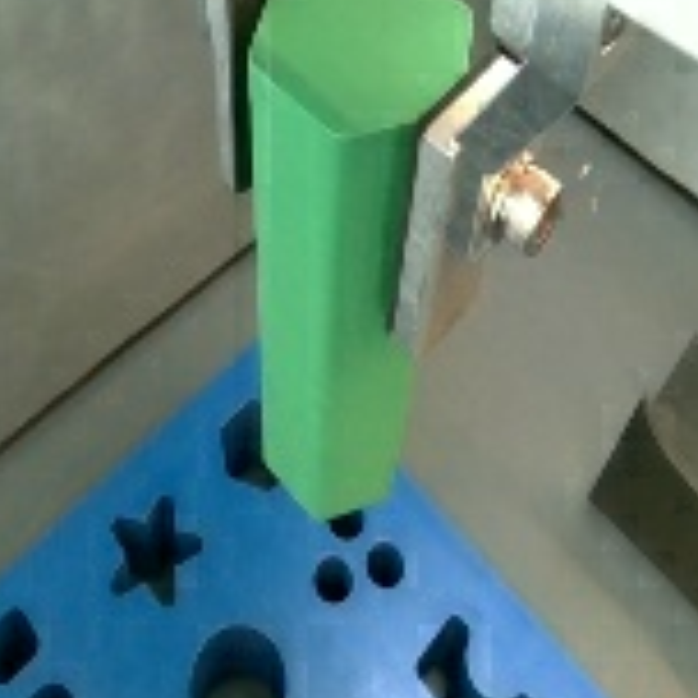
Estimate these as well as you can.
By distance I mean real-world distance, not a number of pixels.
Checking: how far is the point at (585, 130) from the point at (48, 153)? 42.5 cm
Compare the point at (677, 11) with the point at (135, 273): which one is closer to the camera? the point at (677, 11)
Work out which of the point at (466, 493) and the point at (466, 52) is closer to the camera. the point at (466, 52)
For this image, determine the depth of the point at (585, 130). 61.3 cm
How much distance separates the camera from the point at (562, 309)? 51.4 cm
